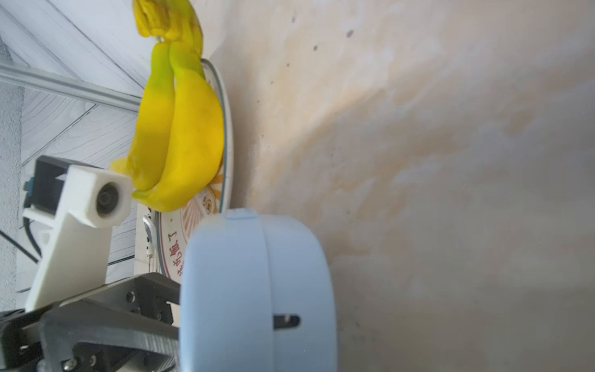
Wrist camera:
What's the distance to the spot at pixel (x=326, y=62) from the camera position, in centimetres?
The spot at pixel (x=326, y=62) sits about 14 cm away.
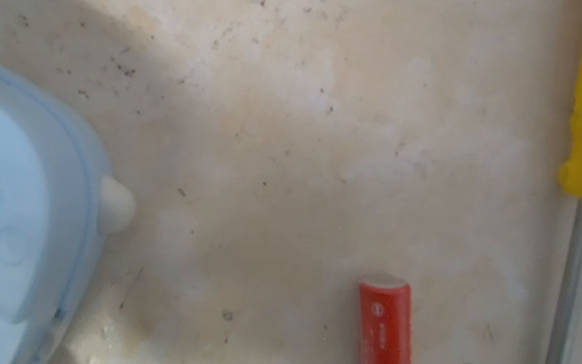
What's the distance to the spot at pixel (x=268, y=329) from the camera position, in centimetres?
The spot at pixel (x=268, y=329) sits about 13 cm away.
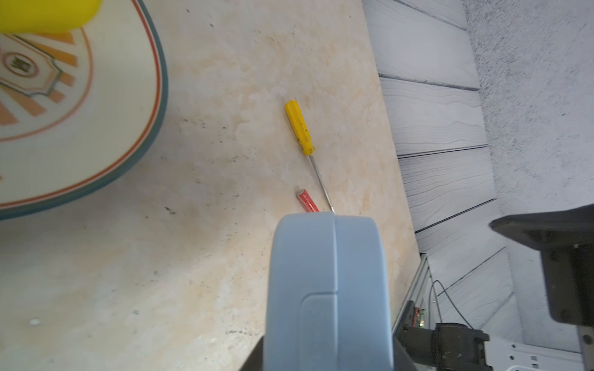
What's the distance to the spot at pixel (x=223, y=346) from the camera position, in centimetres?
The spot at pixel (x=223, y=346) sits about 21 cm away.
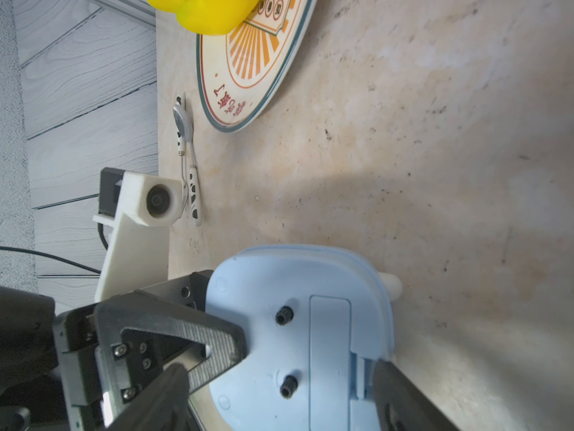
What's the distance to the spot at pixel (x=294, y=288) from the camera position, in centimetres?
The spot at pixel (x=294, y=288) sits about 10 cm away.
